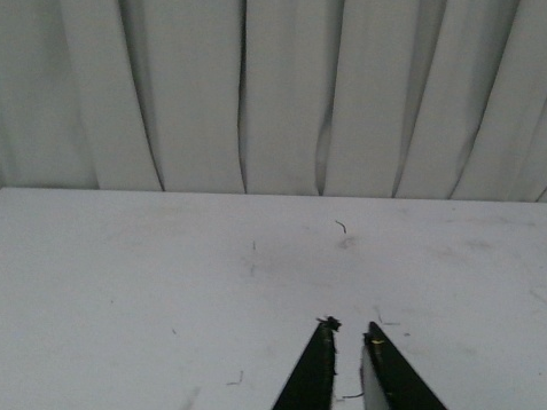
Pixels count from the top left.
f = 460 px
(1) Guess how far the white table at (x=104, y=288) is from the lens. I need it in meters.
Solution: 0.509 m.
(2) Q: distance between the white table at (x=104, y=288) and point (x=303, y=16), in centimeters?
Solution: 38.3 cm.
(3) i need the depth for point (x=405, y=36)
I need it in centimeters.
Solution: 54.1 cm.
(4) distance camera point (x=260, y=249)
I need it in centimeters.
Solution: 57.5 cm.
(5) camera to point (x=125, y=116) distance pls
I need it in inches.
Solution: 24.4 in.
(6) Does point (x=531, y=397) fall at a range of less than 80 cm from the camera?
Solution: Yes.
